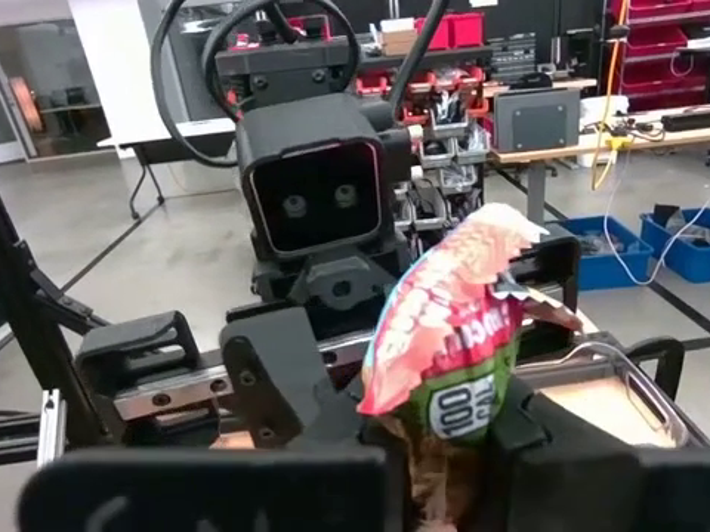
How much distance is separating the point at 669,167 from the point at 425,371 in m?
4.68

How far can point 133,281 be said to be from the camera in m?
3.21

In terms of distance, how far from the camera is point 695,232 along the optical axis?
2.51m

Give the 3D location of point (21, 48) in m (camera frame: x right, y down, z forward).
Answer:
(-3.336, -2.184, 4.916)

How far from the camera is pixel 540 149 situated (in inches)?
83.75

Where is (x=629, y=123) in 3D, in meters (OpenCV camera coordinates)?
(1.340, -0.697, 2.272)

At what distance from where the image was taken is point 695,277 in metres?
2.36

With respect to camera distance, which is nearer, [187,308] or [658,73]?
[187,308]

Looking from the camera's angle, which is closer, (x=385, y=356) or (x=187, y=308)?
(x=385, y=356)

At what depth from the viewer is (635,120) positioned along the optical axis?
2.31 metres

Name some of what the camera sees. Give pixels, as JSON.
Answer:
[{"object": "printed wrapper", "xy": [456, 318]}]

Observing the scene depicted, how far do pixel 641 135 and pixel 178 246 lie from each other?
312.9 cm

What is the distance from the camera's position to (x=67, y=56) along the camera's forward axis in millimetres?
4976

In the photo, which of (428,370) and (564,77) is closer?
(428,370)

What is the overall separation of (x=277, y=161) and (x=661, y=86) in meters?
5.34

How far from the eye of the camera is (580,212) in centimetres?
320.8

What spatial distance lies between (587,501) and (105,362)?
6.31 inches

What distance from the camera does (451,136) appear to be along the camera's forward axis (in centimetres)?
207.1
